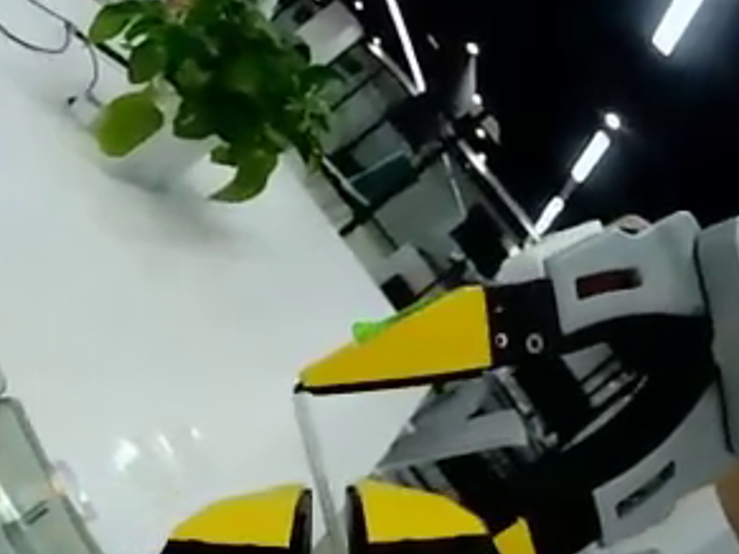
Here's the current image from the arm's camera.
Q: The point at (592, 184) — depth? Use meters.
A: 4.93 metres.
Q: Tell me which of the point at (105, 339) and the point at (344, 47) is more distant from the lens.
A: The point at (344, 47).
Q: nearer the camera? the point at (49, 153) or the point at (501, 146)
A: The point at (49, 153).
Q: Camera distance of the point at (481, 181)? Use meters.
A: 5.48 metres.
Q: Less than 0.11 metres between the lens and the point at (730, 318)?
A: No.
